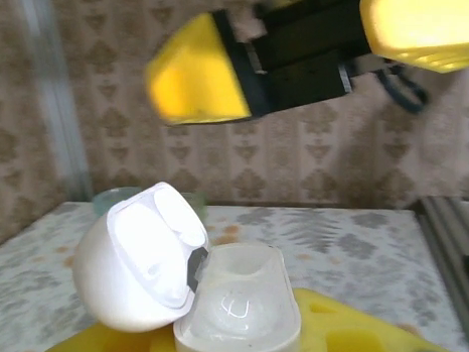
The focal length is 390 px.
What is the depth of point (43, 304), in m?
0.52
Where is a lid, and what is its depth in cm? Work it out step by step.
Position in the image: (156, 232)
Edges: (129, 198), (195, 284)
Apparent size = √((195 − 129)² + (284 − 198)²) = 108 px
Actual size ≈ 2.1 cm
Depth = focal length × actual size / apparent size = 390 × 2.1 / 108 = 7.6 cm
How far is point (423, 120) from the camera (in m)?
0.68
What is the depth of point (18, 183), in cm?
75.0
